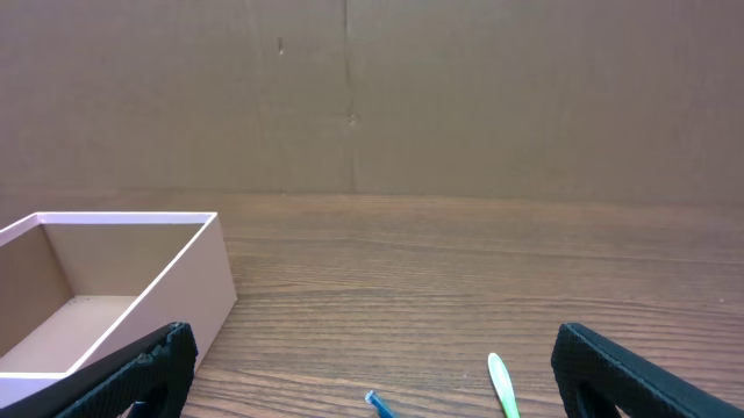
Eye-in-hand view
what's the side-to-side gap from the fingers to the green toothbrush
Round it.

Right: 10 cm

From the hand camera, give the green toothbrush's vertical offset from the gripper centerline. Round it.

Down: 17 cm

how much further forward from fingertips to the green toothbrush
Round it.

15 cm

